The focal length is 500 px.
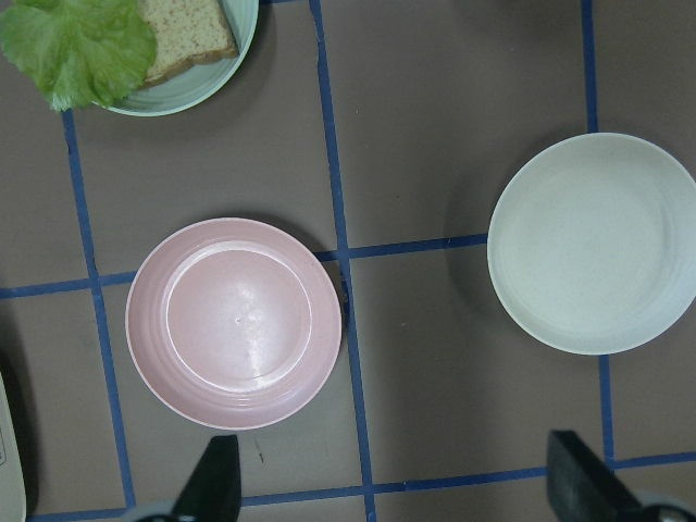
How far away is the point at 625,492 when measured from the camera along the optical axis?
0.11 m

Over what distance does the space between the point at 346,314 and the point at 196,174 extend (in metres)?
0.20

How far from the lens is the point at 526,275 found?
47.4cm

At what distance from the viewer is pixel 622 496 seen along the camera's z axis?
0.11m

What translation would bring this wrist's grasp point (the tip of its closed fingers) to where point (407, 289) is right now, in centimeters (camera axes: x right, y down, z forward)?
(4.2, -3.2, 32.7)

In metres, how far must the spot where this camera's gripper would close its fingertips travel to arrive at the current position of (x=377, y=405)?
0.35

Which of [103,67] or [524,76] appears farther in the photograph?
[524,76]

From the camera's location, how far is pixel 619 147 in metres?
0.45

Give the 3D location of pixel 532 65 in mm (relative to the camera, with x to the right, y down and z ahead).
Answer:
(167, -182, 464)

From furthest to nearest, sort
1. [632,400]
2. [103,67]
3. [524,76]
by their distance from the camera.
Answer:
[632,400], [524,76], [103,67]

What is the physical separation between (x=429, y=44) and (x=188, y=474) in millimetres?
481

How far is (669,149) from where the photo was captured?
47.0 centimetres

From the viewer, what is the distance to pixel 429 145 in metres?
0.47

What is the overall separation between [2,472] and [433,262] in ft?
1.48

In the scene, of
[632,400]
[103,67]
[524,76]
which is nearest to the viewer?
[103,67]

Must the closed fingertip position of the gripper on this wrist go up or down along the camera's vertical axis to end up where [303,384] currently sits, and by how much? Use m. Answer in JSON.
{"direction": "down", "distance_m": 0.060}

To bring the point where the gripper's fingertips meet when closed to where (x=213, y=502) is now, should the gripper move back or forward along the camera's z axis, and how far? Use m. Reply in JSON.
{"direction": "back", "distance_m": 0.041}

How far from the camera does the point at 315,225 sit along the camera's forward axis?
1.584 ft

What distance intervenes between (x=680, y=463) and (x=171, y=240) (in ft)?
1.79

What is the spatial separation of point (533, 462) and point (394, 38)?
43.2 centimetres

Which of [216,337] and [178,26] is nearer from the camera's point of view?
[178,26]

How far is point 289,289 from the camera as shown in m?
0.49

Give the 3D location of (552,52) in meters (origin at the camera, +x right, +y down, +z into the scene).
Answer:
(0.185, -0.193, 0.462)

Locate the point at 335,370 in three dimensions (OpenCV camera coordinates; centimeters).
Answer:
(-1.5, 10.6, 49.8)

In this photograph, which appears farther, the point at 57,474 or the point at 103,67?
the point at 57,474

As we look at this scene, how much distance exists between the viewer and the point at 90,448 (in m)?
0.51

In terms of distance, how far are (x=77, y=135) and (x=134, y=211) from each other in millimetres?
87
